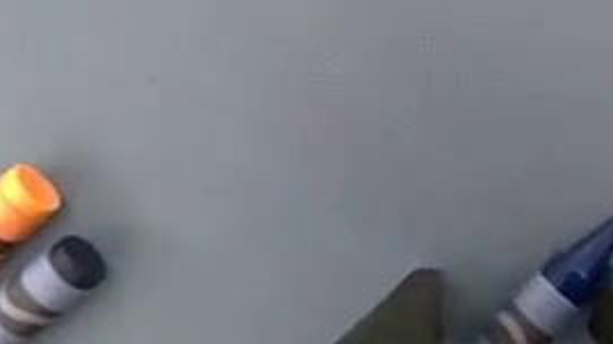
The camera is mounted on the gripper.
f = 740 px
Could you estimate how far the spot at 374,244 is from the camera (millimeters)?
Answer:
105
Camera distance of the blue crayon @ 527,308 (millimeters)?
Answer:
100
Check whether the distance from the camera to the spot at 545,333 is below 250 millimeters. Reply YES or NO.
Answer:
YES
